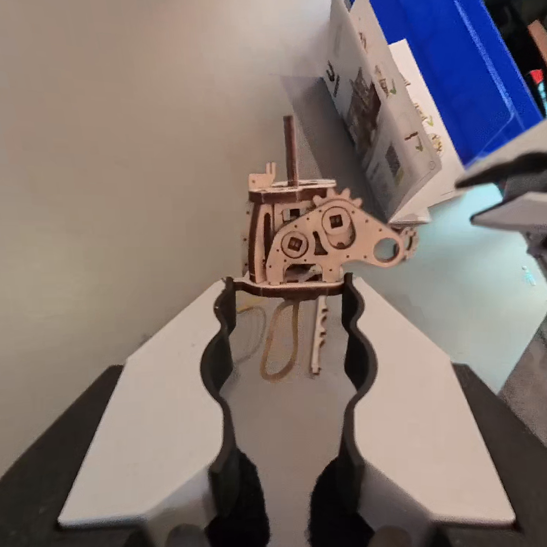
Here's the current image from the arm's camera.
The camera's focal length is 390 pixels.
Q: is the camera less than 30 cm away from the wooden gearbox assembly @ <312, 240>
Answer yes or no.
A: Yes
Q: Please estimate how far the wooden gearbox assembly @ <312, 240> lies from the grey table @ <53, 159>.
A: roughly 13.9 cm
Q: Please estimate how far point <164, 438> lies from point <135, 494>.
A: Roughly 1.2 cm in a straight line.
